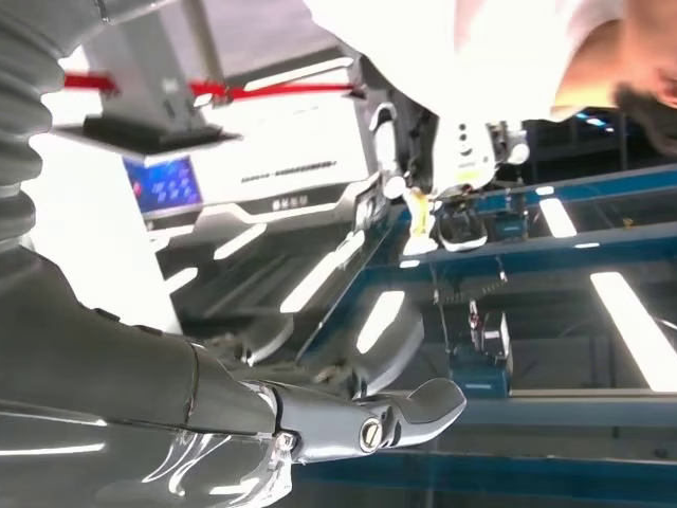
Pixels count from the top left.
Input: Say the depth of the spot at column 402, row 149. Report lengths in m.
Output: 1.909 m.
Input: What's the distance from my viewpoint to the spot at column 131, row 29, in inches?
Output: 46.5 in.
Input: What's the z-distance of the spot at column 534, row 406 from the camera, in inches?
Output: 81.3 in.
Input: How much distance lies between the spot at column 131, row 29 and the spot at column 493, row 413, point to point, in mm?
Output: 2083 mm.
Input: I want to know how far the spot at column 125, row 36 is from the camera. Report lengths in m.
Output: 1.159 m.
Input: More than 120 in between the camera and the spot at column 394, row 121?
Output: No.
